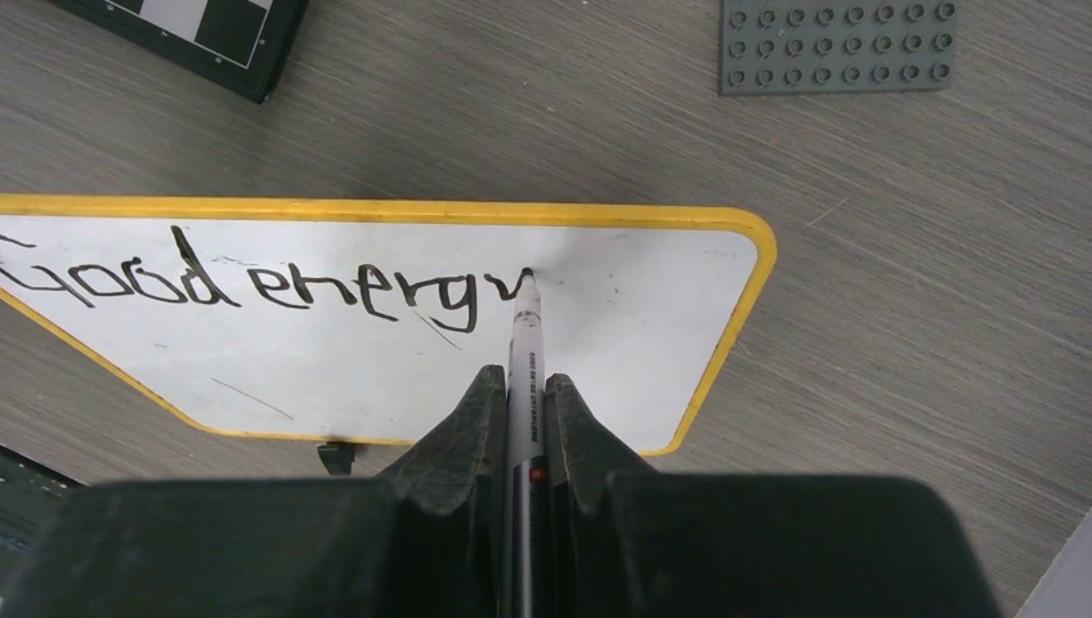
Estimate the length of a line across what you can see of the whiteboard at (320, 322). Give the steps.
Actual span ~ 29.5 cm
Endpoints: (35, 317), (737, 331)
Span in the image = sqrt((737 - 35)**2 + (331 - 317)**2) = 702 px
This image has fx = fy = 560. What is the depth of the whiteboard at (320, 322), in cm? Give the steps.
Depth = focal length * actual span / span in the image = 560 * 29.5 / 702 = 23.5 cm
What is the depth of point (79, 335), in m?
0.251
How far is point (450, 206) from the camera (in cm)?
17.1
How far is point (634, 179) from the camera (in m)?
0.341
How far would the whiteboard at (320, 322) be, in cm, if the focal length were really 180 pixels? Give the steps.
Depth = focal length * actual span / span in the image = 180 * 29.5 / 702 = 7.6 cm
